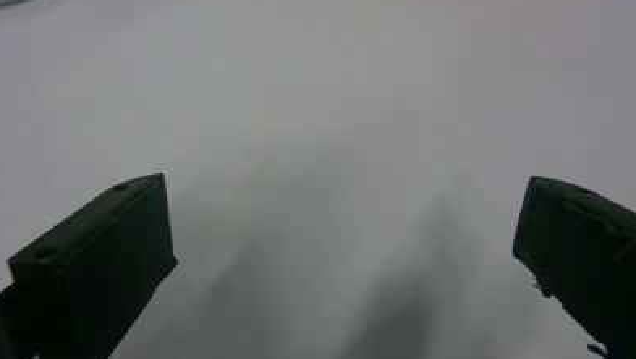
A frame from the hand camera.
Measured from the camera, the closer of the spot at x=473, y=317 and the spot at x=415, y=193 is the spot at x=473, y=317.
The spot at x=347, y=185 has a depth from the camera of 14 cm.
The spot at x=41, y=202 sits 12 cm from the camera.
